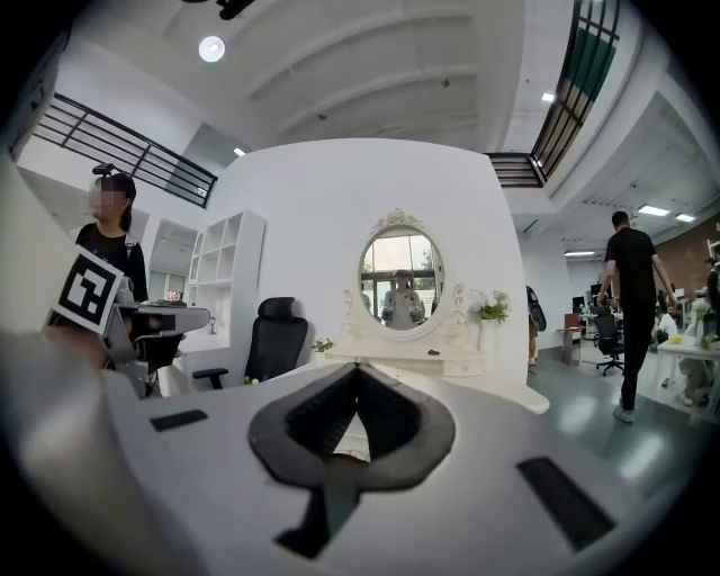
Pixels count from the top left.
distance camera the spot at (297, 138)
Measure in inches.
144.0 inches
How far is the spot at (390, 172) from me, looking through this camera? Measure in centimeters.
105.2 centimeters
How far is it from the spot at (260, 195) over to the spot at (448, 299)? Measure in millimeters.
2027 millimeters
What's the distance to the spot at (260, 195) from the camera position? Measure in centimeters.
159.0 centimeters
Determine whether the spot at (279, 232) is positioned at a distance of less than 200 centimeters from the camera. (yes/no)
yes
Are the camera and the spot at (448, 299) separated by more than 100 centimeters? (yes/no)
no
